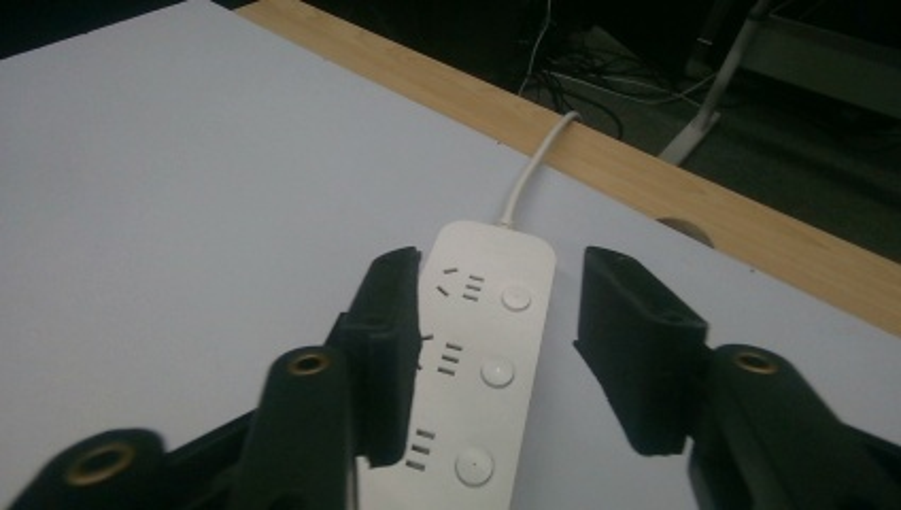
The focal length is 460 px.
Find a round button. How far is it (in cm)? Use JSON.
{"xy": [474, 460], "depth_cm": 18.0}
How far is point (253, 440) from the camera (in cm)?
5.4
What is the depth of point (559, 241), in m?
0.302
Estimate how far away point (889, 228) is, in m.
1.299
